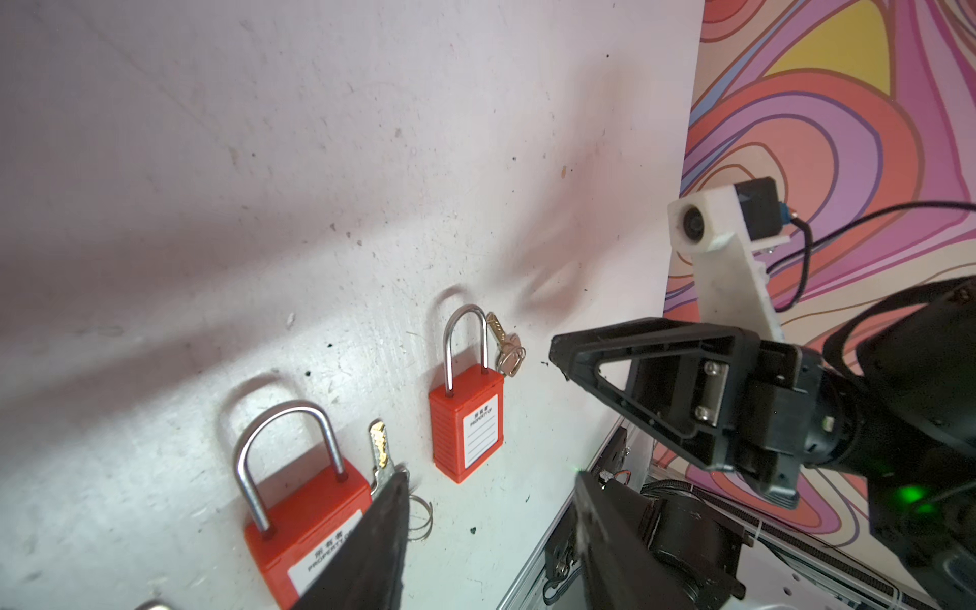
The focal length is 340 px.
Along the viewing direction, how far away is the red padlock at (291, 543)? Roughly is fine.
Roughly 114 mm.
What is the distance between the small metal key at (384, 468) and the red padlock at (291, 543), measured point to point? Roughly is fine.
Roughly 51 mm.
